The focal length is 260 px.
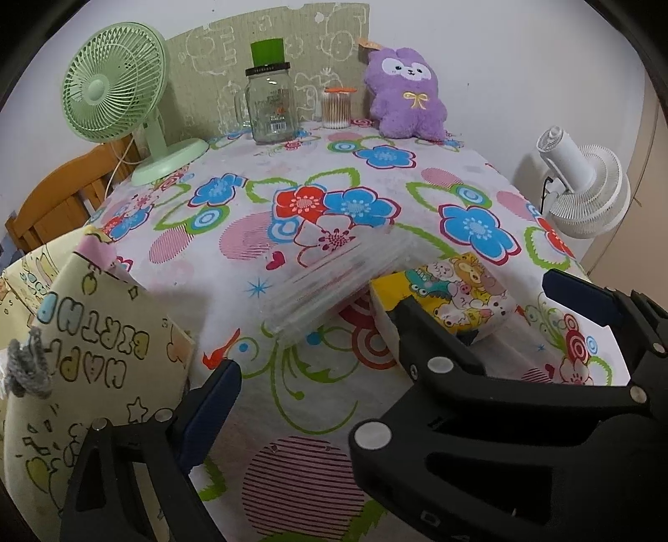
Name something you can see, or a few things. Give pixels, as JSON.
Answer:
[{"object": "birthday gift bag", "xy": [90, 355]}]

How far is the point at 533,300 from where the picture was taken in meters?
0.153

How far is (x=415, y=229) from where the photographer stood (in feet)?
0.667

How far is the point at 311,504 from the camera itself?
0.087 m

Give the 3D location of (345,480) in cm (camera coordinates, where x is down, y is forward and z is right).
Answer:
(8.7, 9.6, 0.4)

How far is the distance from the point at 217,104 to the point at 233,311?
513 millimetres

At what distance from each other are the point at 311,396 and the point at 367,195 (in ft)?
0.631

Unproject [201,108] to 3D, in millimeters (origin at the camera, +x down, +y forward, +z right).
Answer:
(-399, 395, -293)

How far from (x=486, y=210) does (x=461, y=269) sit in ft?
0.451

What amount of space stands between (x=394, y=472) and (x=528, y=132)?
2.624 ft

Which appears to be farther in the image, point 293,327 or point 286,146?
point 286,146

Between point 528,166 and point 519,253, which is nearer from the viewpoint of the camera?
point 519,253

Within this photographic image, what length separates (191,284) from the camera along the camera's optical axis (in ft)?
0.574

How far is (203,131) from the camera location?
0.437 m

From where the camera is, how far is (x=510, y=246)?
19.1cm

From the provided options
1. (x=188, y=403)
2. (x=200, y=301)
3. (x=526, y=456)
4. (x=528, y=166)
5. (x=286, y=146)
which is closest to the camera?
(x=526, y=456)

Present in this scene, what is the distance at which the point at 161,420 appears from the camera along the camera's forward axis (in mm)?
67

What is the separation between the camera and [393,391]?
0.123 meters
